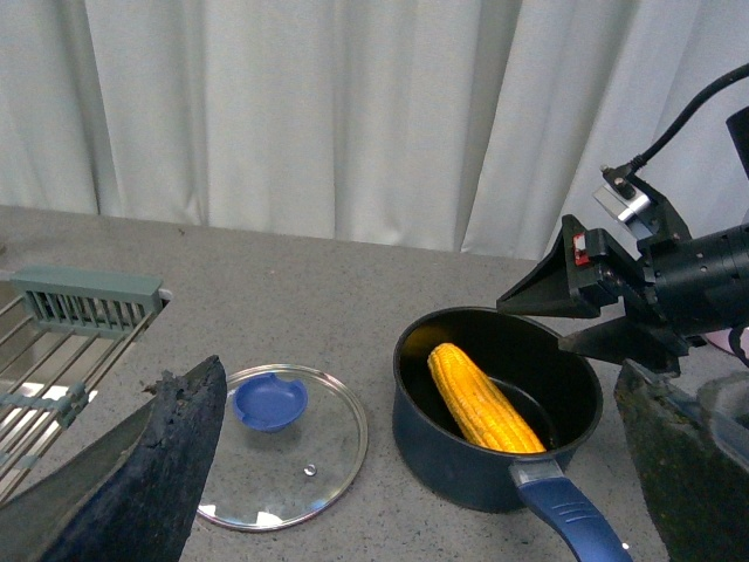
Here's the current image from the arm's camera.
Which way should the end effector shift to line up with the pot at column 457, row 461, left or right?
right
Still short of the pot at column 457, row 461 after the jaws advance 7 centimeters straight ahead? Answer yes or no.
yes
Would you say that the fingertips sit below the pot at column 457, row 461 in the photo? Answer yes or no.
no
